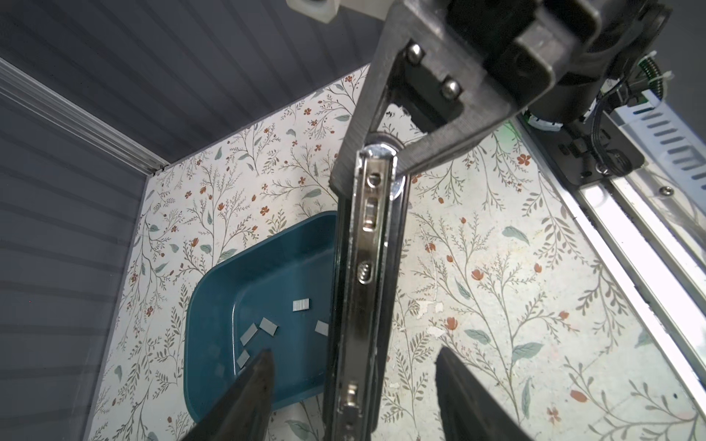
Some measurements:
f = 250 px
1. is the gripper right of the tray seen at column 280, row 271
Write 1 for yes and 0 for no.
1
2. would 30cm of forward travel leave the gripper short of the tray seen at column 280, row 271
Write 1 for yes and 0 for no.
0
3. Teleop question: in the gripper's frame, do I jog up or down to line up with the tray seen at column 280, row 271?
down
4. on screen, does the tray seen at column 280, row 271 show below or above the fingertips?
above
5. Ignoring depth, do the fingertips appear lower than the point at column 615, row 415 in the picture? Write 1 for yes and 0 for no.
0
